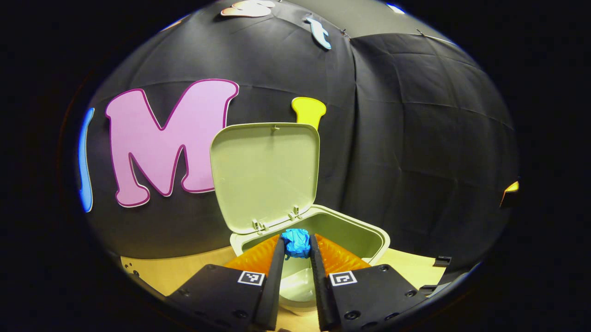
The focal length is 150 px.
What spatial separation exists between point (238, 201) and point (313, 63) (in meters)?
0.579

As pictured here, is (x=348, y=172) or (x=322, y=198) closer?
(x=322, y=198)

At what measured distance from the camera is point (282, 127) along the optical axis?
215 millimetres

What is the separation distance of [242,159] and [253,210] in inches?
3.79

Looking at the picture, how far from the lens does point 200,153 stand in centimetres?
28.0

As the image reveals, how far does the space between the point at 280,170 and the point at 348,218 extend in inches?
6.26

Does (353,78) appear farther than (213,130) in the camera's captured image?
Yes

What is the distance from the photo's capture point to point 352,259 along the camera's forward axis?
80 mm

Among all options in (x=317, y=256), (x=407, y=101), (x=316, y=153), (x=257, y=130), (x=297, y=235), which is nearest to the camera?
(x=317, y=256)

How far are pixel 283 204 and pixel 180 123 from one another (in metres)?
0.287

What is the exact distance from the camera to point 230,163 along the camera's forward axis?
0.600 ft

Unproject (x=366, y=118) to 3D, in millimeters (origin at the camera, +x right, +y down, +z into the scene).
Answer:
(399, -321, 708)

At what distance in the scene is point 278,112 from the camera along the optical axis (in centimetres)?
38.9

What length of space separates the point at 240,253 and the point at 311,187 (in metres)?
0.188

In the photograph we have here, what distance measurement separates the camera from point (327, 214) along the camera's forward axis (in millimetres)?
286

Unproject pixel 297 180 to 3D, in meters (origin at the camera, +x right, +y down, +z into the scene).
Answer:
(0.004, 0.022, 0.262)

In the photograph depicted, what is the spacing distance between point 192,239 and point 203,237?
0.132 ft

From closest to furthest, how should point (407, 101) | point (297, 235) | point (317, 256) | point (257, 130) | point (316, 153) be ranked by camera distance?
point (317, 256) → point (297, 235) → point (257, 130) → point (316, 153) → point (407, 101)

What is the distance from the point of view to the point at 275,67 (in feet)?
1.089

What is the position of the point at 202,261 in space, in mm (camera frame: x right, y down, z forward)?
(-329, 370, 344)

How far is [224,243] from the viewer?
1.288 feet

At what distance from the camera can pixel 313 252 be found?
0.100 m

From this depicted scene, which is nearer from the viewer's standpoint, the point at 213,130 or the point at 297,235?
the point at 297,235
